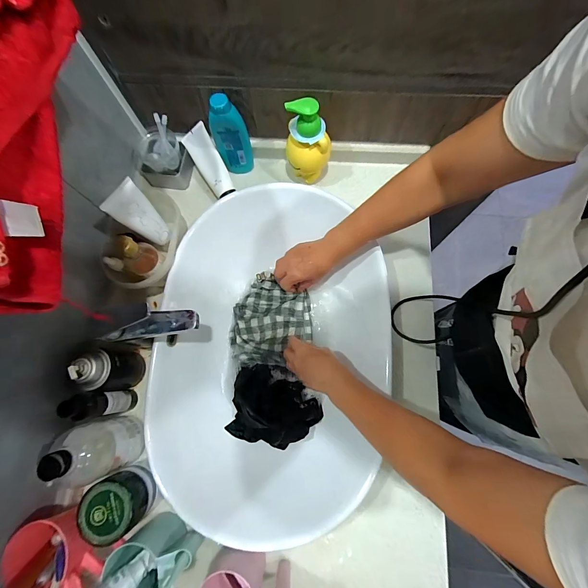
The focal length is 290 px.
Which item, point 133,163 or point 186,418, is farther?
point 133,163

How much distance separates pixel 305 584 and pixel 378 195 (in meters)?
0.596

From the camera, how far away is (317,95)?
50.3cm

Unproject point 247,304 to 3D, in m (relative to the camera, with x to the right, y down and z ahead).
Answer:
(-0.096, 0.021, 0.605)

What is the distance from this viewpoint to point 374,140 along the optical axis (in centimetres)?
59.1

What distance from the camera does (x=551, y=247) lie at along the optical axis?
250 mm

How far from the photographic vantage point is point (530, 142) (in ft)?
0.836

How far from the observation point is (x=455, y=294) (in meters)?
1.273

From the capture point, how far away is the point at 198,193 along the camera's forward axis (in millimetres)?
637

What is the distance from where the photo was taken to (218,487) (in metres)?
0.468

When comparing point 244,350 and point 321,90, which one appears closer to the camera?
point 321,90

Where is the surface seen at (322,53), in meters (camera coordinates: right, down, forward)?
(0.042, -0.354, 0.431)

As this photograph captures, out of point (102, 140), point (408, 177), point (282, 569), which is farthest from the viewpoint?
point (102, 140)

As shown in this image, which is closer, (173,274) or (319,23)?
(319,23)

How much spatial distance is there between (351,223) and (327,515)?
43.5cm

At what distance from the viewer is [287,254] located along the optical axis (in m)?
0.571

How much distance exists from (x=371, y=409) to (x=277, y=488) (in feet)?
0.725

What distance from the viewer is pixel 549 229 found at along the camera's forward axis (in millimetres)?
255

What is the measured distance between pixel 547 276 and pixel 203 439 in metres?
0.529

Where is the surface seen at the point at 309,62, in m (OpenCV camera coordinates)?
(0.023, -0.352, 0.446)

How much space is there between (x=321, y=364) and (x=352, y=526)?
25.4cm

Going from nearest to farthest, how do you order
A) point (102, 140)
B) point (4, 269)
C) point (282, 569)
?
1. point (4, 269)
2. point (282, 569)
3. point (102, 140)

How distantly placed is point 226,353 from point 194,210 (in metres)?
0.314
